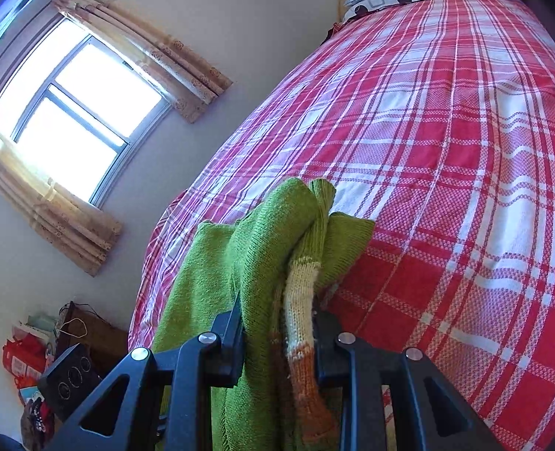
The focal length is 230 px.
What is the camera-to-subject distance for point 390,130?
0.651ft

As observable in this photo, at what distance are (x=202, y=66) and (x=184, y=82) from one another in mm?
172

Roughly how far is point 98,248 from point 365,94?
1553 mm

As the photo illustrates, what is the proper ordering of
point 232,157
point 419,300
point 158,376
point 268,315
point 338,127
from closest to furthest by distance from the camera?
point 158,376 → point 268,315 → point 419,300 → point 338,127 → point 232,157

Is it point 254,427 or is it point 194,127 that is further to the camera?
point 194,127

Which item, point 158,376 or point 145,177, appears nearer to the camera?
point 158,376

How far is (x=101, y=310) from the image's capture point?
1220 mm

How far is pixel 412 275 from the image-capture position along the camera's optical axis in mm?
120

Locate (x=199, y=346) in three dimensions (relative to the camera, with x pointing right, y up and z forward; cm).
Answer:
(-2.8, -4.3, 6.9)

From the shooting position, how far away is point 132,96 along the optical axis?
1.156m

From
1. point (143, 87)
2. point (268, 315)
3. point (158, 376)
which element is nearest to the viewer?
point (158, 376)

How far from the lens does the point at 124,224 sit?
1.269m

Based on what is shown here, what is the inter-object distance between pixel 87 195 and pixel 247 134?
1367mm

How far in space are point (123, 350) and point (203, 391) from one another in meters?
1.786

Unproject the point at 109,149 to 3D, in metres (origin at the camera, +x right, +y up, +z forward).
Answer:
(-1.134, 0.532, 1.167)

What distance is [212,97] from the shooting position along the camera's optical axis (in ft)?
3.993

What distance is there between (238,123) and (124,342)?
181.6cm

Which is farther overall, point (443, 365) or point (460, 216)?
point (460, 216)

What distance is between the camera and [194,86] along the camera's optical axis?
1144mm

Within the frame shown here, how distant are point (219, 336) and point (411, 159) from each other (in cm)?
19.0

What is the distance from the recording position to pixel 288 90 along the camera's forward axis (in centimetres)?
55.8

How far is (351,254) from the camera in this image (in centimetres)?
11.5

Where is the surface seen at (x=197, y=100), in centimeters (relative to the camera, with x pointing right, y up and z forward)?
(-51.4, 82.1, 125.7)
